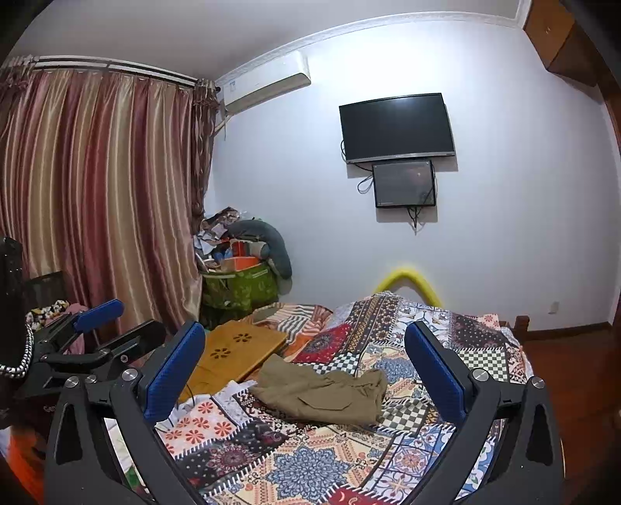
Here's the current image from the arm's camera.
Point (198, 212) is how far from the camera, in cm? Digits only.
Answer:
202.7
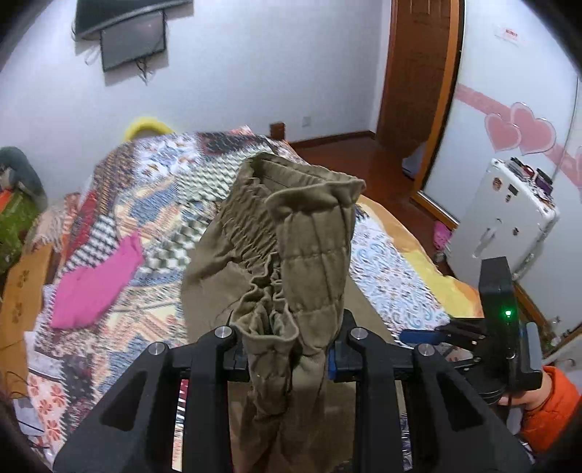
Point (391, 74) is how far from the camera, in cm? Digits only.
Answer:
156.4
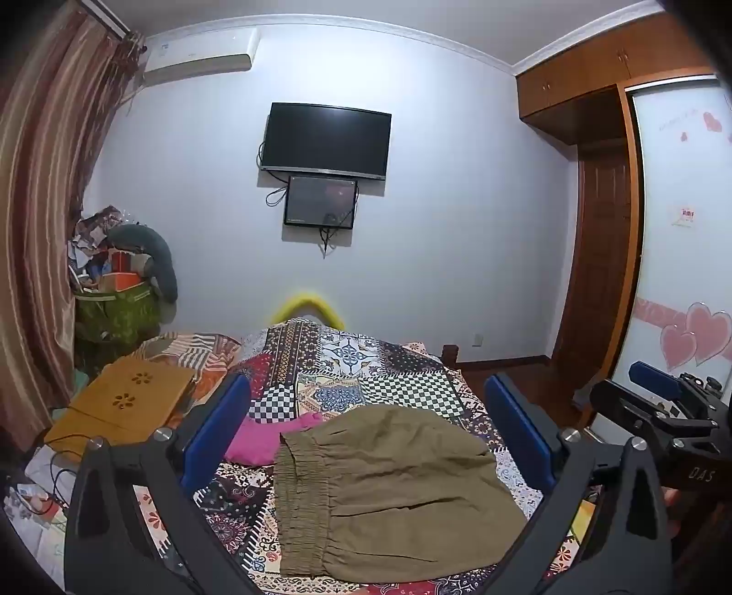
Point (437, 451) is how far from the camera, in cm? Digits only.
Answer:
45.3
